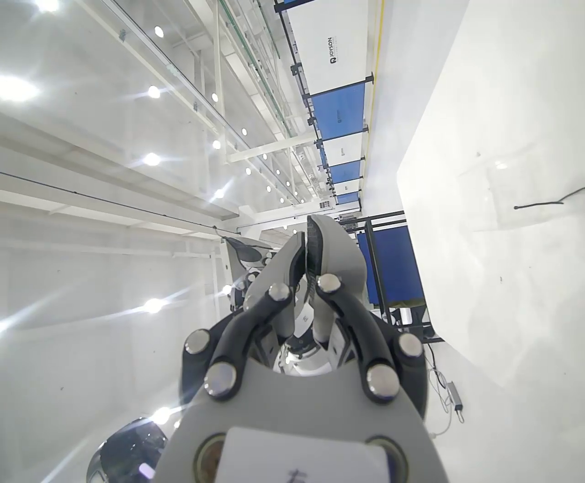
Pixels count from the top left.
> How do the surface at 247,96 and the surface at 431,88 compare, which is closer to the camera?
The surface at 431,88.
> How do the surface at 198,4 and the surface at 471,90 compare, which is closer to the camera?
The surface at 471,90.
> How do the surface at 483,116 and the surface at 112,407 compare, which is closer to the camera?
The surface at 483,116.
> In this picture, how far from the camera is the surface at 542,239?
25 centimetres.
